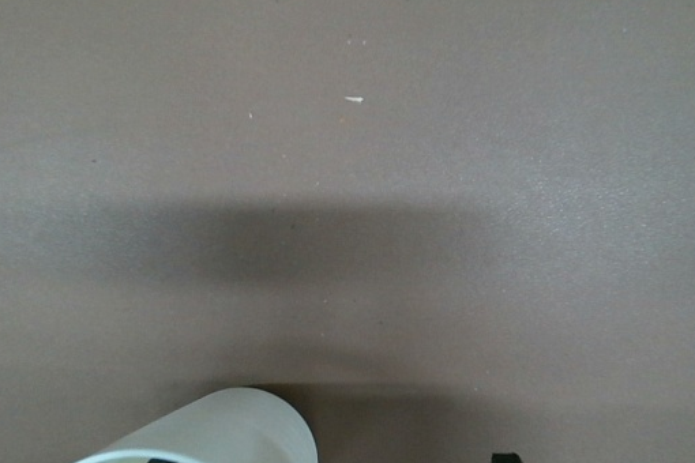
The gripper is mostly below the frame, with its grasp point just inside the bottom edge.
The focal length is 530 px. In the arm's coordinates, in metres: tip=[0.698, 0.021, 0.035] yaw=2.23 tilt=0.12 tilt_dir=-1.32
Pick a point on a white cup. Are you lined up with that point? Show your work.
White cup: pixel (240, 445)
Going straight down, the gripper lands at: (335, 462)
Offset right in the picture ≈ -0.021 m
Offset up in the picture ≈ 0.014 m
Picture right, in the arm's axes = (cos(yaw), sin(yaw)) = (cos(2.23), sin(2.23)) = (-0.612, 0.790)
Picture up, in the arm's axes = (-sin(yaw), cos(yaw)) = (-0.790, -0.612)
Move = offset right * picture right + offset up * picture up = -0.021 * (-0.612, 0.790) + 0.014 * (-0.790, -0.612) = (0.002, -0.025) m
Target = tip + move = (0.698, 0.021) + (0.002, -0.025) = (0.700, -0.004) m
Distance to move = sqrt(0.002^2 + (-0.025)^2) = 0.025 m
Lined up (within 0.02 m)? 0.025 >= 0.02, so no
